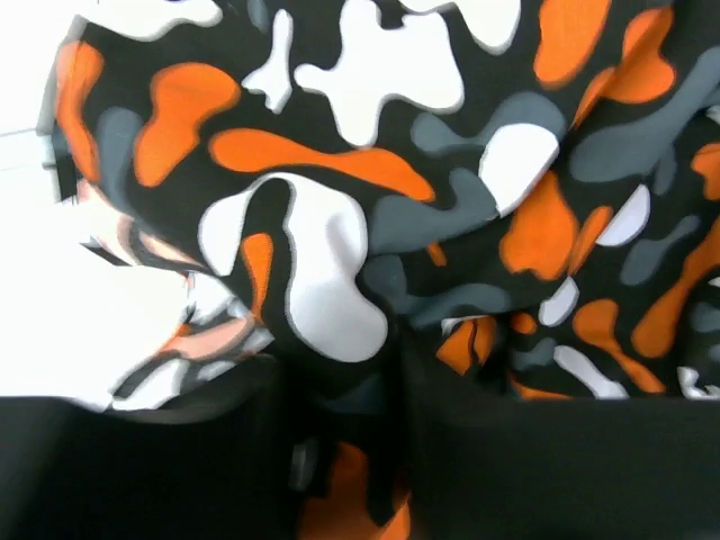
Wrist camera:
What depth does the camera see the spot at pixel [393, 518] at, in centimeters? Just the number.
12.0
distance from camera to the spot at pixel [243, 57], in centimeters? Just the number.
12.9
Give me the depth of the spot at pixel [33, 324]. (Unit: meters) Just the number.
0.271
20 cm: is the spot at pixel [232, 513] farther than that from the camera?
No.
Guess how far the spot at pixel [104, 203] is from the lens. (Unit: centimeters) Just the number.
12.3
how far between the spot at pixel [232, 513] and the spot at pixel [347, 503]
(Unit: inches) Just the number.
2.1
